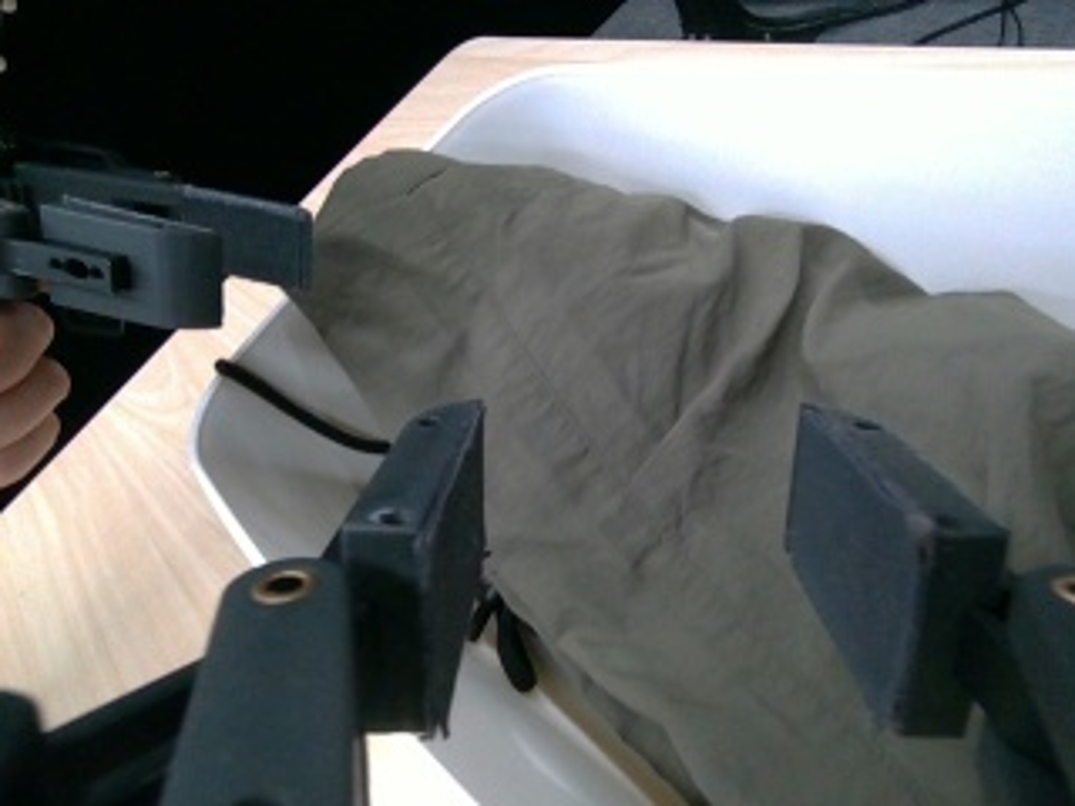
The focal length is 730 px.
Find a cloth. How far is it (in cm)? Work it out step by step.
Pixel: (730, 367)
Endpoints: (639, 745), (826, 230)
Size in the image = √((826 − 639)² + (745 − 230)²) = 548 px
Physical size ≈ 16.7 cm
Distance from the camera = focal length × physical size ÷ size in the image = 730 × 16.7 ÷ 548 = 22.2 cm
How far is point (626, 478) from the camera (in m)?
0.215
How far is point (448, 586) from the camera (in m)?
0.080
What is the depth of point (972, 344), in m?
0.175
